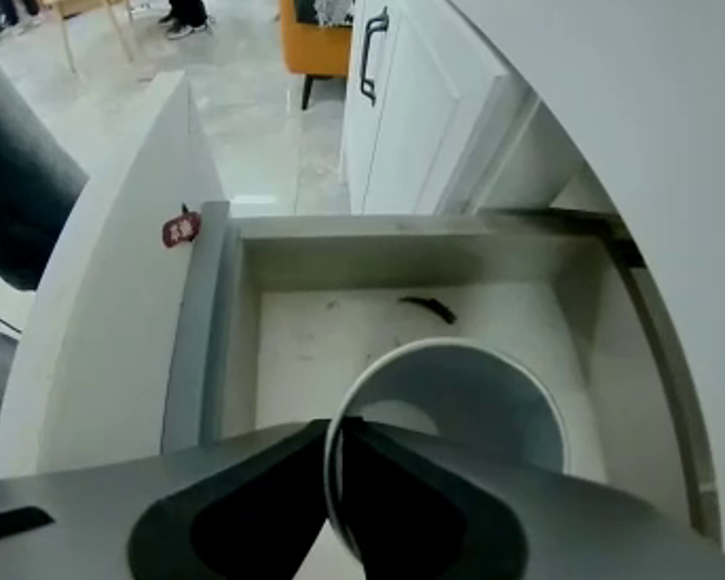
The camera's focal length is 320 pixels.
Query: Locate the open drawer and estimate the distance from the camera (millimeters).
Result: x=303, y=343, 186 mm
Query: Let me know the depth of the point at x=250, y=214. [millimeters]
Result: 878 mm
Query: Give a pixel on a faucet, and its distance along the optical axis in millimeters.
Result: not found
